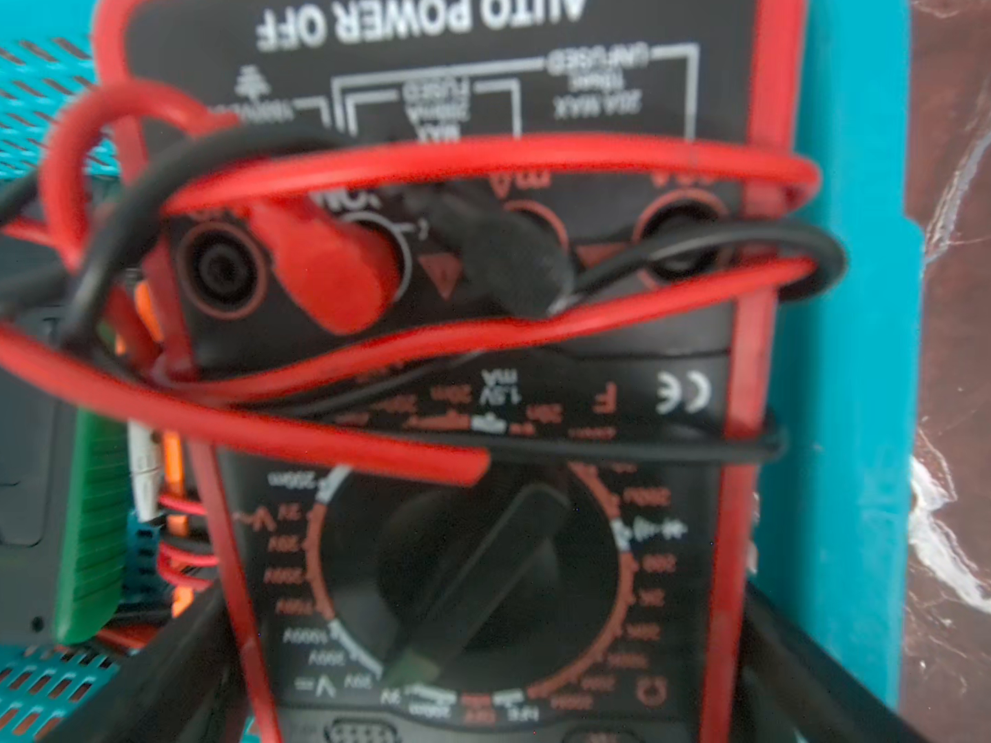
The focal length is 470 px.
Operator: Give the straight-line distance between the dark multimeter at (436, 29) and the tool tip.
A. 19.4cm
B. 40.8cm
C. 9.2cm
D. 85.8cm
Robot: C
